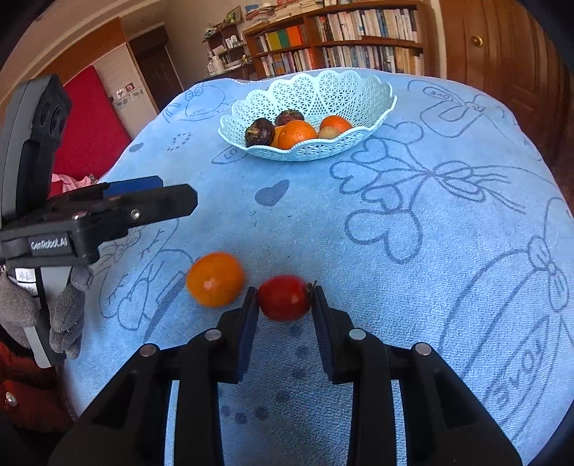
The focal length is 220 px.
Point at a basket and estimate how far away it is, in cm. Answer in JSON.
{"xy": [363, 101], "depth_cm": 24.8}
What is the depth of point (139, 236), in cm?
22.8
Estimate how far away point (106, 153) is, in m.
2.136
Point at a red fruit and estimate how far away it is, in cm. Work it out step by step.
Position in the image: (283, 298)
Endpoints: (280, 275), (287, 321)
Apparent span = √((287 - 280)² + (321 - 275)²) = 47 px
True span ≈ 2.5 cm
Distance = focal length × true span / apparent span = 220 × 2.5 / 47 = 11.7 cm
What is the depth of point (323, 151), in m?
0.187
